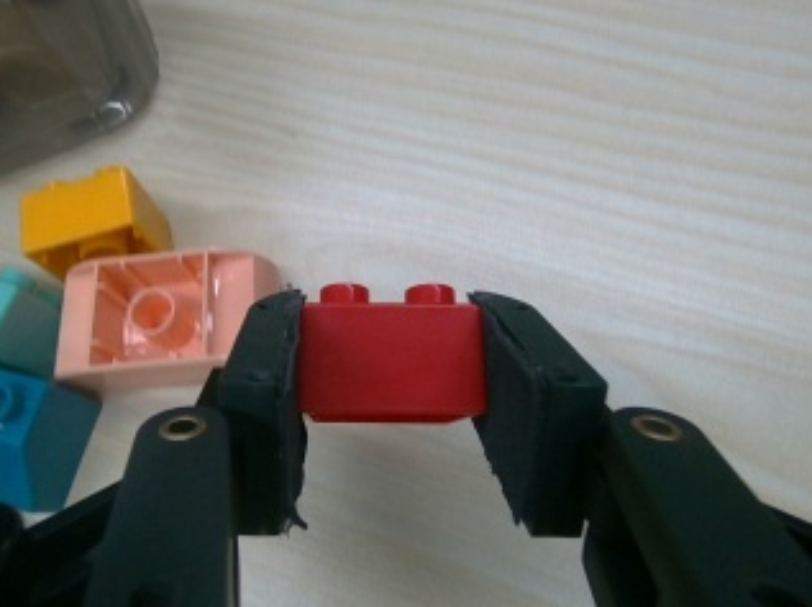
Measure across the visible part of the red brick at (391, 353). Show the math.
Real size ≈ 2.0 cm
Edge pixels: (391, 303), (391, 421)
Size in the image = 421 - 303 = 118 px
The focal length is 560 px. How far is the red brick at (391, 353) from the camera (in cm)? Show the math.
Distance from the camera = focal length * real size / size in the image = 560 * 2.0 / 118 = 9.5 cm
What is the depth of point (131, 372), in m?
0.144
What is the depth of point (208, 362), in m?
0.142
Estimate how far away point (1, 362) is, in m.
0.146
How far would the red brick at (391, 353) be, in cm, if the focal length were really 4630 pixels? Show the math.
Distance from the camera = focal length * real size / size in the image = 4630 * 2.0 / 118 = 78.5 cm
